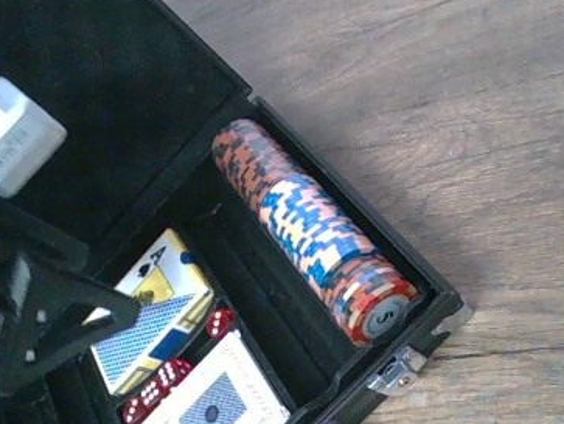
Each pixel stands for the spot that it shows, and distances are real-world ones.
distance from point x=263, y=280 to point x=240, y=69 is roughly 0.20 meters
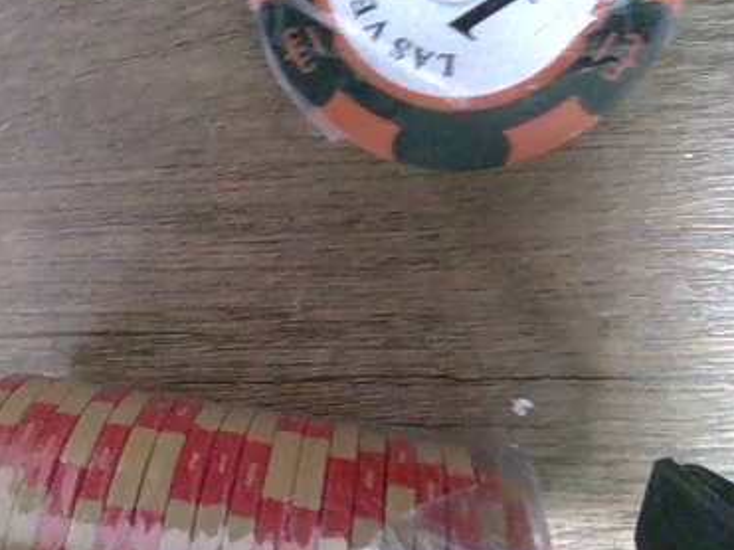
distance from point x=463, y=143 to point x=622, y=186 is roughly 0.03 meters
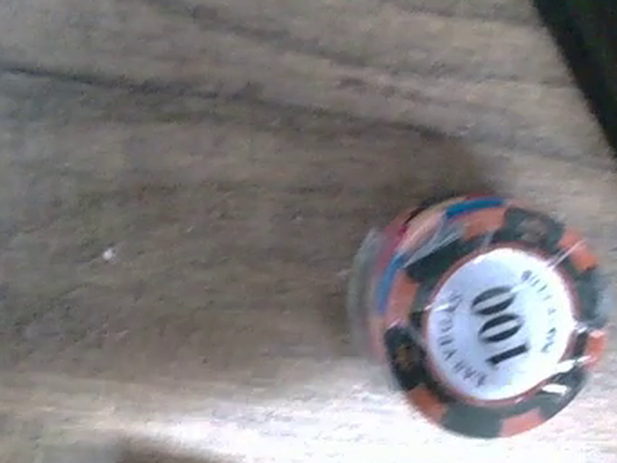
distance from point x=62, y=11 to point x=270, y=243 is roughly 0.05 meters
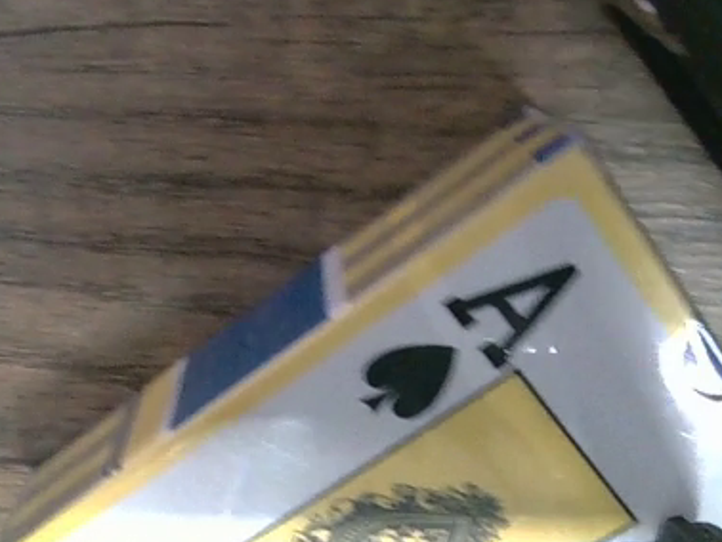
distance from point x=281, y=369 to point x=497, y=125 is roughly 0.04 meters
